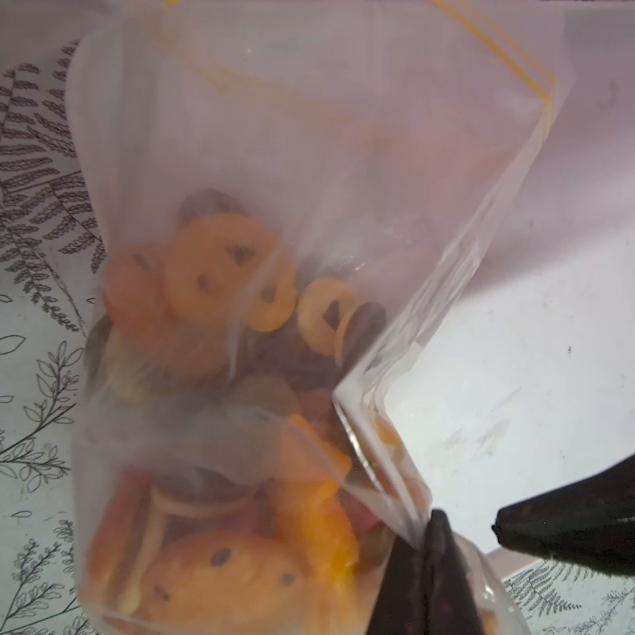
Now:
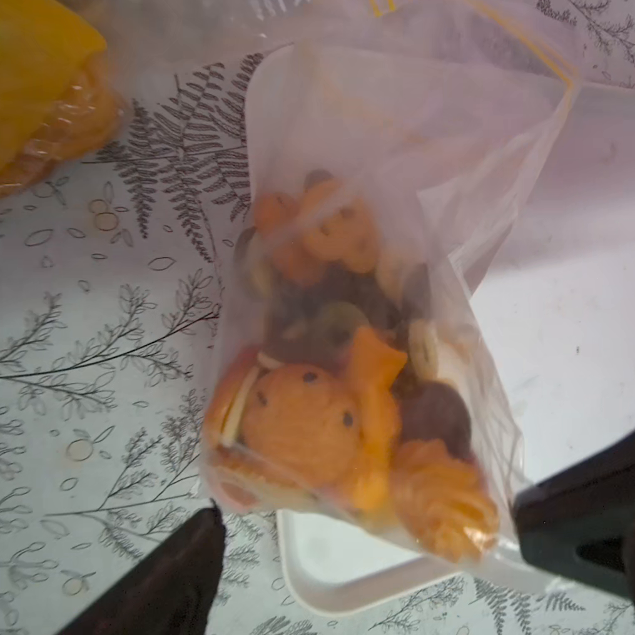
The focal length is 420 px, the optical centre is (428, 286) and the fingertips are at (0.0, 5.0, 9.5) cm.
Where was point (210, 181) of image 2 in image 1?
[51, 223]
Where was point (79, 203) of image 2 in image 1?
out of view
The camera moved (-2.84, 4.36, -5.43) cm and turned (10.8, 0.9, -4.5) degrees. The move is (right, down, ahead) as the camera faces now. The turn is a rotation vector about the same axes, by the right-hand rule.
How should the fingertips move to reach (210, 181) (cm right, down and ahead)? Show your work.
Same point in image 1: (51, 223)
Lens distortion: small
With the camera's turn undone = (51, 223) rotated by (-10.8, -0.9, 4.5) degrees = (49, 273)
Disparity in x = 49 − 210 = -161 px
Pixels from centre = 49 − 428 = -379 px
Depth = (focal length × move right − pixels from centre × move ahead) ÷ disparity = (420 × (-2.84) − (-379) × (-5.43)) ÷ (-161) = (-1192.8 − 2057.97) ÷ (-161) = -3250.77 ÷ (-161) = 20.2 cm
Right of the camera ≈ -10.5 cm
Down from the camera ≈ -4.8 cm
Offset = (right, down, depth) − fingertips = (-10.5, -4.8, 20.2) − (0.0, 5.0, 9.5) = (-10.5, -9.8, 10.7) cm
Between the fingers? no
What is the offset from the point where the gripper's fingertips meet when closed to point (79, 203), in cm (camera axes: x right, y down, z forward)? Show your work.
Same point in image 1: out of view, so can't triangulate
Depth by eye ≈ 18.0 cm
Right of the camera ≈ -15.0 cm
Down from the camera ≈ -3.4 cm
Offset = (right, down, depth) − fingertips = (-15.0, -3.4, 18.0) − (0.0, 5.0, 9.5) = (-15.0, -8.4, 8.5) cm
Between the fingers? no
